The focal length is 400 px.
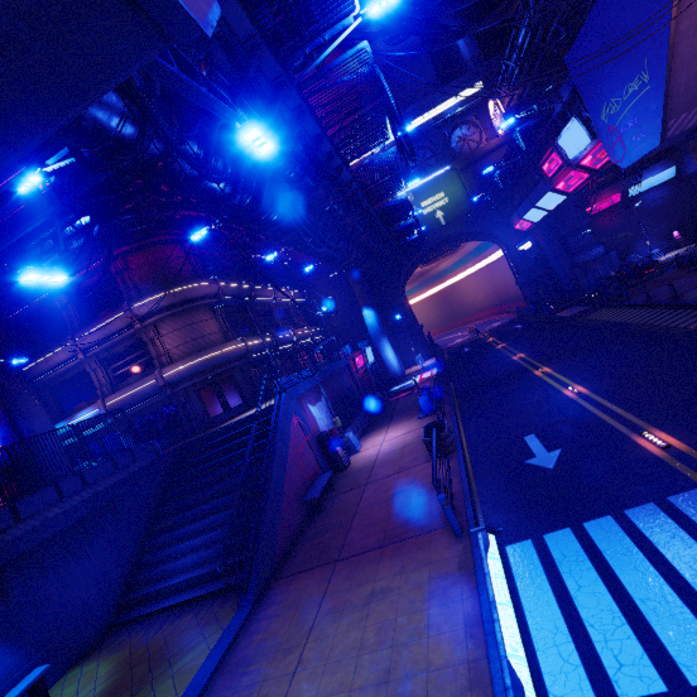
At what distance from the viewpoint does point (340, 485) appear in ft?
57.5

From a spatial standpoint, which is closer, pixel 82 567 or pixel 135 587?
pixel 82 567

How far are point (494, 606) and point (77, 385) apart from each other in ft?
98.6

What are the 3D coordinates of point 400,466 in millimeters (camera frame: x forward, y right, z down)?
(16413, 2129, 4785)

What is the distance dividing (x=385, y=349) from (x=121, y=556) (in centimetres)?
2987

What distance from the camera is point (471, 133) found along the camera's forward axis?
45.7 m

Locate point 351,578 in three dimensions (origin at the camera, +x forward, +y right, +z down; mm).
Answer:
(10160, 81, 5781)

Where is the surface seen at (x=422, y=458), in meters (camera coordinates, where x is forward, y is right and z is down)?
(16.13, 2.95, 4.40)

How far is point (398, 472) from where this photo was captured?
15850 mm

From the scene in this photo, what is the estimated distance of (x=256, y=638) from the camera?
954 centimetres

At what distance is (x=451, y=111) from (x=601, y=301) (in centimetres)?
2691

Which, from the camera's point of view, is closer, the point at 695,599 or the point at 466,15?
the point at 695,599

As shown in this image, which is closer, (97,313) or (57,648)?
(57,648)

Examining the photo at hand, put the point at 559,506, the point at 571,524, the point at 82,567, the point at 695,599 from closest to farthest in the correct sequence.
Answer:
the point at 695,599 → the point at 571,524 → the point at 559,506 → the point at 82,567

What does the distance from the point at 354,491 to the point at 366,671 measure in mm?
8871

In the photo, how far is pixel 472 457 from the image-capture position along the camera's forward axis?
47.7 ft

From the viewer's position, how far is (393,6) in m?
11.8

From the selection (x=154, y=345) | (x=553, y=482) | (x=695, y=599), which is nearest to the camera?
(x=695, y=599)

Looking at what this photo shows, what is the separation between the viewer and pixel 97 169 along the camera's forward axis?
749 cm

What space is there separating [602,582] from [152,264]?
90.5ft

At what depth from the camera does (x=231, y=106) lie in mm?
5025

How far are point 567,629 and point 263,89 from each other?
1299cm

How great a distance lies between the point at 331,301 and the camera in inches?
1857
